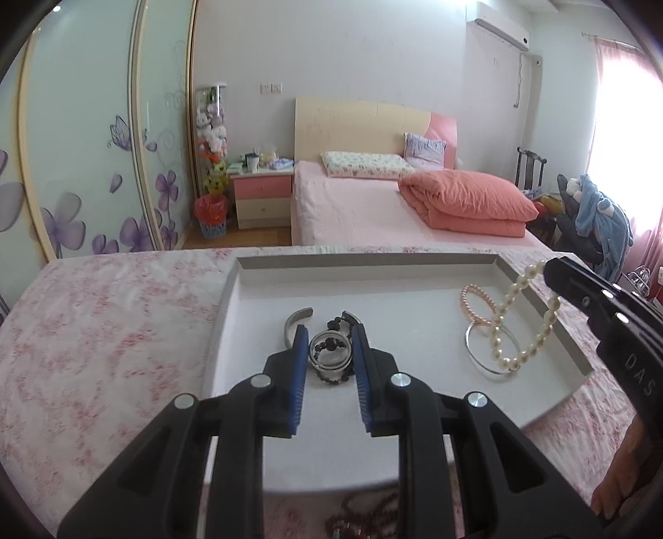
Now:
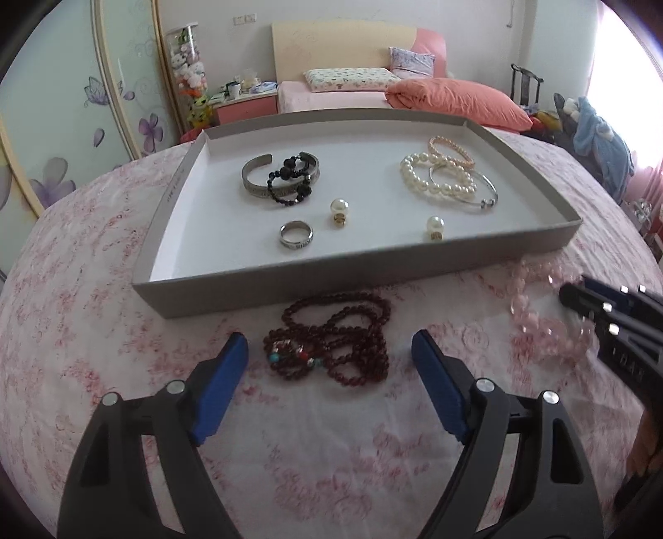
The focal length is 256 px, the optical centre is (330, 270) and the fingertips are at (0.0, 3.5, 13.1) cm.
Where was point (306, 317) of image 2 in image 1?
[359, 504]
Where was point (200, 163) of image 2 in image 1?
[234, 301]
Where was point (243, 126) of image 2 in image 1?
[280, 260]
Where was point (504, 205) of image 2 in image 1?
[527, 365]
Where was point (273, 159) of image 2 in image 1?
[314, 313]
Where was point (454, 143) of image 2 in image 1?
[485, 293]
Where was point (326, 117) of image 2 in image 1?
[364, 261]
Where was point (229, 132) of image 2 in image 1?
[264, 264]
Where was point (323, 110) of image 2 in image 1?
[362, 253]
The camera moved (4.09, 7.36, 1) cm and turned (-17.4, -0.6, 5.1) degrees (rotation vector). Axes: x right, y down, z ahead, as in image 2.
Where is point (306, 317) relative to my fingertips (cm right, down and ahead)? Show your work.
Match in image 1: (359, 504)
Lens distortion: too large to triangulate
Estimated depth ≈ 12.8 cm
Right of the camera = (x − centre x) × depth ÷ focal length = (306 − 330) × 12.8 ÷ 256 = -1.2 cm
Down from the camera = (y − centre y) × depth ÷ focal length = (317 − 270) × 12.8 ÷ 256 = 2.4 cm
Offset = (right, down, depth) − fingertips = (-1.2, 2.4, 12.8) − (0.0, 3.5, 13.1) = (-1.2, -1.1, -0.3) cm
Between the fingers? maybe
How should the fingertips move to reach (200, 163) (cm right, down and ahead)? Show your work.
Match in image 1: (234, 301)
Lens distortion: too large to triangulate
Estimated depth ≈ 21.1 cm
Right of the camera ≈ -12.7 cm
Down from the camera ≈ -10.5 cm
Offset = (right, down, depth) − fingertips = (-12.7, -10.5, 21.1) − (0.0, 3.5, 13.1) = (-12.7, -14.0, 8.0) cm
Between the fingers? no
